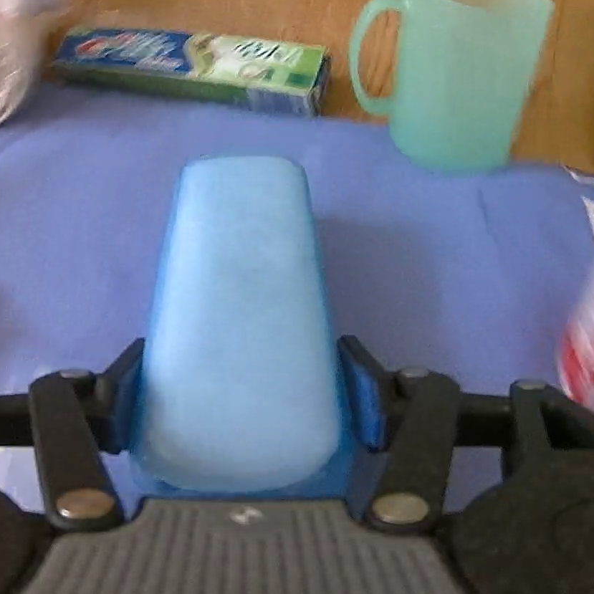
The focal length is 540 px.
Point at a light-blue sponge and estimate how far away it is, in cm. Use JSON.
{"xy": [239, 308], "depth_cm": 12.4}
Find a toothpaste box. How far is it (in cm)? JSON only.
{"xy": [193, 69], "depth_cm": 32.1}
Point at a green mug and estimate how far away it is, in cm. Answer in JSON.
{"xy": [455, 66], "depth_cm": 23.3}
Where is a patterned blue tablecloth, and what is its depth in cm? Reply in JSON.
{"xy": [86, 223], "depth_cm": 22.0}
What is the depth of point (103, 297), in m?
0.18
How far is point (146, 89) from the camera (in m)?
0.33
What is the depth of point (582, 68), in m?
0.28
